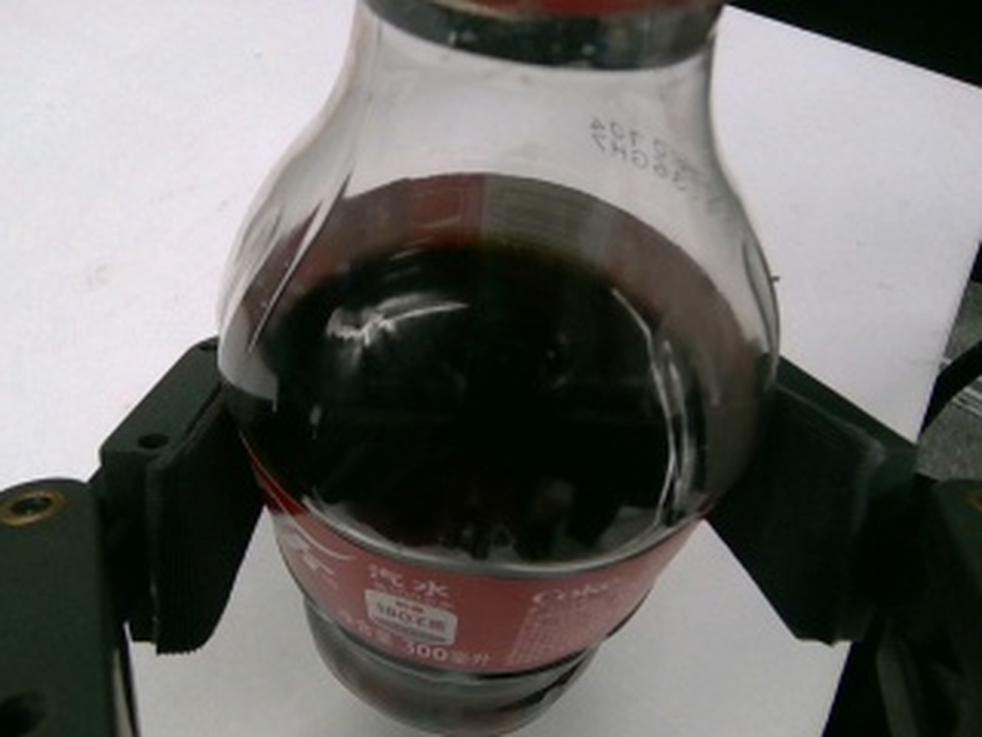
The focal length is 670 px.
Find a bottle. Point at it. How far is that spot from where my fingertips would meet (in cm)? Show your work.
Where the fingertips would meet: at (483, 413), depth ≈ 11.4 cm
Bottle: at (495, 345), depth ≈ 6.5 cm
Ahead = object depth − fingertip depth = 6.5 − 11.4 = -4.9 cm
Right of the fingertips ≈ -0.3 cm
Down from the fingertips ≈ -1.0 cm
Straight-line distance = √(ahead² + right² + down²) = √((-4.9)² + (-0.3)² + (-1.0)²) = 5.0 cm
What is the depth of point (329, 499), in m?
0.071
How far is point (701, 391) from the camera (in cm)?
7.1
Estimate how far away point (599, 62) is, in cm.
5.6
